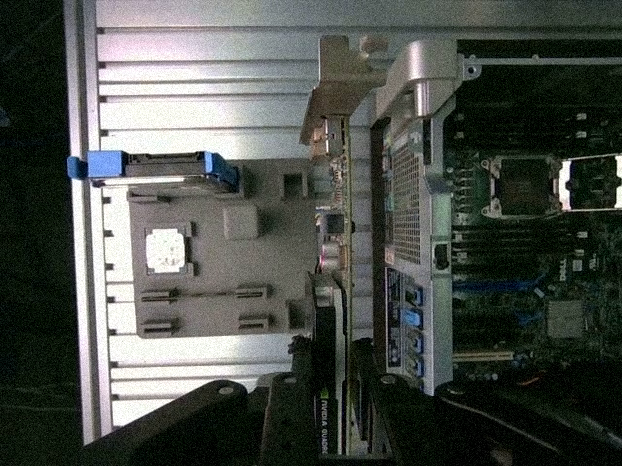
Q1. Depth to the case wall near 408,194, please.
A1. Depth: 353 mm.

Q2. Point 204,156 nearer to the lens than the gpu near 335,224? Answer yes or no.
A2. No

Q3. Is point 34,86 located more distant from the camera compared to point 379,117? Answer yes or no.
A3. Yes

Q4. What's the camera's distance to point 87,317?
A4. Estimated at 461 mm.

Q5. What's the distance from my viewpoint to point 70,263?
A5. 1300 mm, roughly.

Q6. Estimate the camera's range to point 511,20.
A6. About 456 mm from the camera.

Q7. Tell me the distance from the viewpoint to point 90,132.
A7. Estimated at 454 mm.

